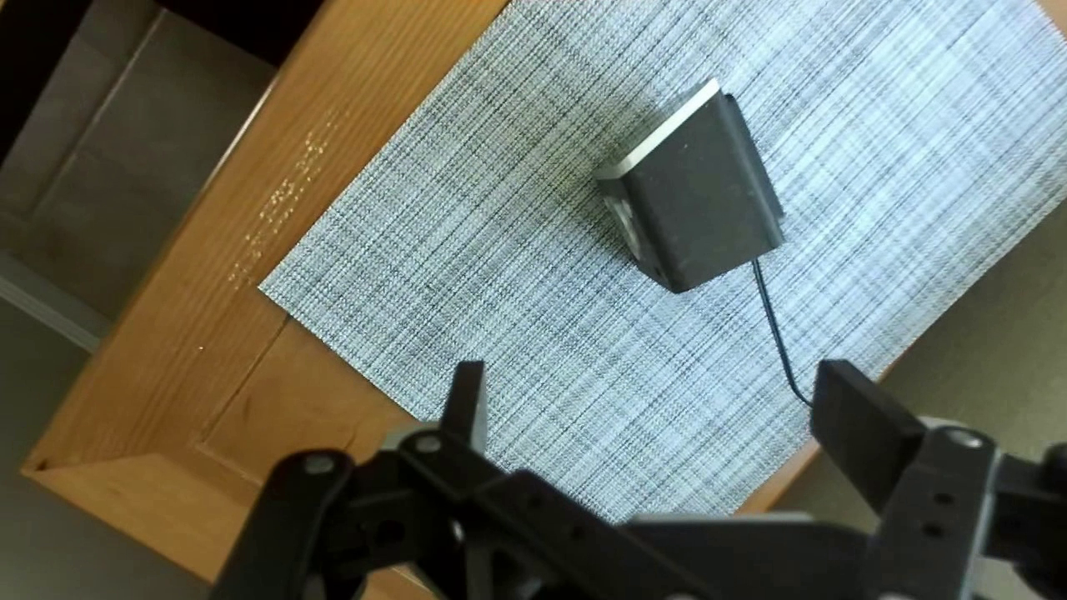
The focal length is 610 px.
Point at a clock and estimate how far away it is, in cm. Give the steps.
Position in the image: (701, 195)
Opposite edges: (657, 128), (731, 269)
Size in the image = sqrt((731 - 657)**2 + (269 - 128)**2) = 159 px
True size ~ 7.2 cm
Depth = focal length * true size / size in the image = 610 * 7.2 / 159 = 27.6 cm
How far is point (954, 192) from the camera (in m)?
0.372
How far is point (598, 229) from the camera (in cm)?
37.1
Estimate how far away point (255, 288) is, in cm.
37.2
